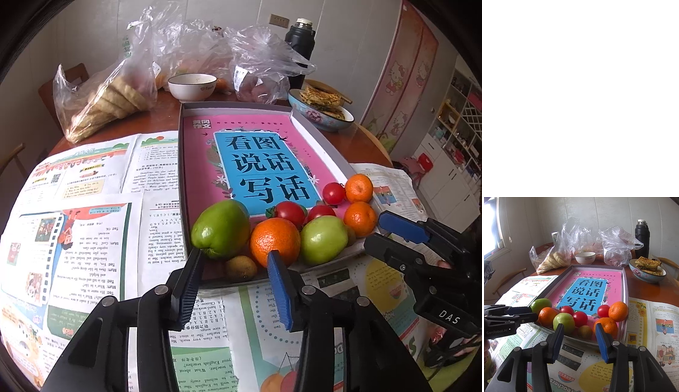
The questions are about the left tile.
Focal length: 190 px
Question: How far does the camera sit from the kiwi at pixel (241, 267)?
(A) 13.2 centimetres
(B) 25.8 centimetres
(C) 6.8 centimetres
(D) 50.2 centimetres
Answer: (A)

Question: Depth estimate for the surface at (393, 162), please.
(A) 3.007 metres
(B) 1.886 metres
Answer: (B)

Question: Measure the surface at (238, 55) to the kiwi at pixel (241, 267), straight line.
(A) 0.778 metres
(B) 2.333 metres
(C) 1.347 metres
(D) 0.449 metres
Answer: (D)

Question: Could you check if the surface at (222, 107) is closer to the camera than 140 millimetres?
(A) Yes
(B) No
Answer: (B)

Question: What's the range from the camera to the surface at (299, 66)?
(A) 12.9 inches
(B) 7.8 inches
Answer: (A)

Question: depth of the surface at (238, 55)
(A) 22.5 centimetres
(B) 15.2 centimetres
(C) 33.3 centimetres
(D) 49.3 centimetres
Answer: (C)

